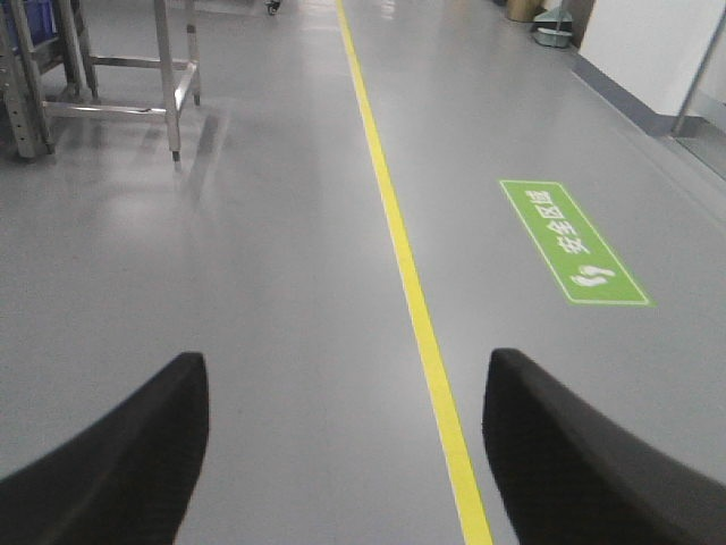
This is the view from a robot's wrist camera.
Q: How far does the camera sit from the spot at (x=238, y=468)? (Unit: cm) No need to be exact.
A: 117 centimetres
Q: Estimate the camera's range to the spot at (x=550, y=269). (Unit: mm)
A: 1862 millimetres
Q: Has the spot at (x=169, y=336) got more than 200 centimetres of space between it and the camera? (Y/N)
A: N
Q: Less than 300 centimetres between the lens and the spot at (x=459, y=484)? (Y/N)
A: Y
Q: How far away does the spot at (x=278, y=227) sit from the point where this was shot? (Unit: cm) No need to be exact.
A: 190 centimetres
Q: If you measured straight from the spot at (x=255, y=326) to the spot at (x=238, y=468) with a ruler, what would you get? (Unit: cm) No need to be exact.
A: 42 centimetres
